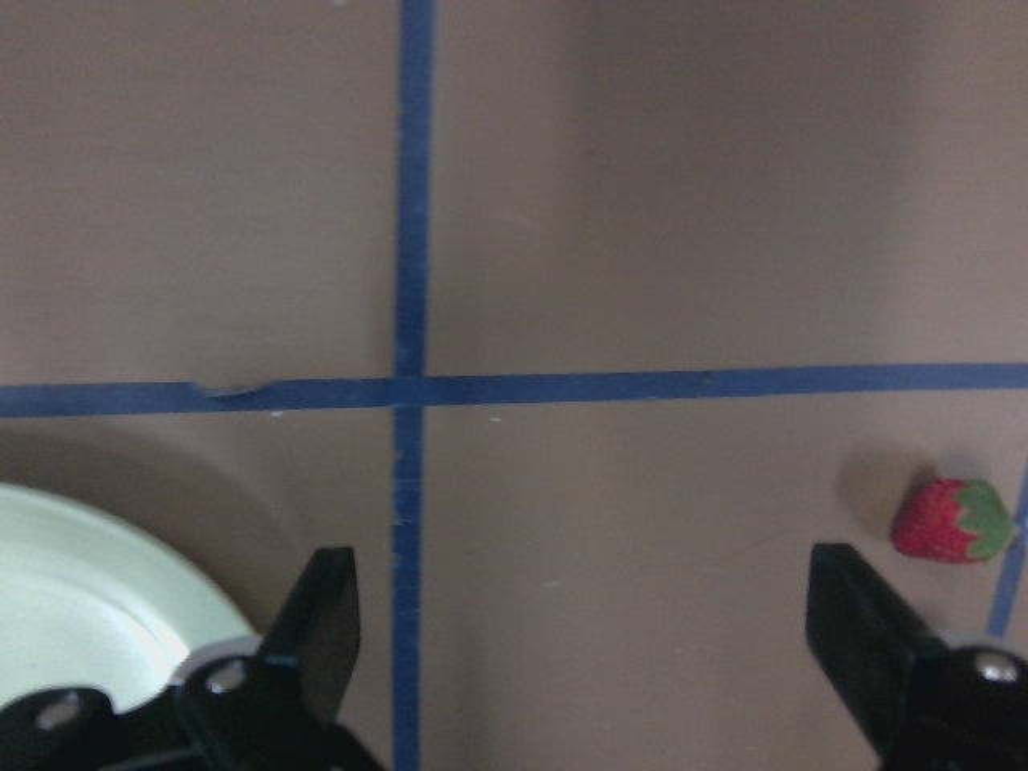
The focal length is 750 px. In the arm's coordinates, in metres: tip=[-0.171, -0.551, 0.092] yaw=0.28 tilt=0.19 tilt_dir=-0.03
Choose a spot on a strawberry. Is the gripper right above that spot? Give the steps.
Strawberry: at (951, 519)
Going straight down, the gripper lands at: (516, 429)
Error right in the image: about 0.147 m
Error up in the image: about -0.036 m
Image right, in the arm's axes = (cos(yaw), sin(yaw)) = (cos(0.28), sin(0.28)) = (0.961, 0.276)
Image up, in the arm's axes = (-sin(yaw), cos(yaw)) = (-0.276, 0.961)
Move = error right * image right + error up * image up = 0.147 * (0.961, 0.276) + (-0.036) * (-0.276, 0.961) = (0.151, 0.006) m
New position = tip + move = (-0.171, -0.551) + (0.151, 0.006) = (-0.020, -0.545) m
Distance to move = sqrt(0.151^2 + 0.006^2) = 0.151 m
Lined up (within 0.02 m)? 0.151 >= 0.02, so no
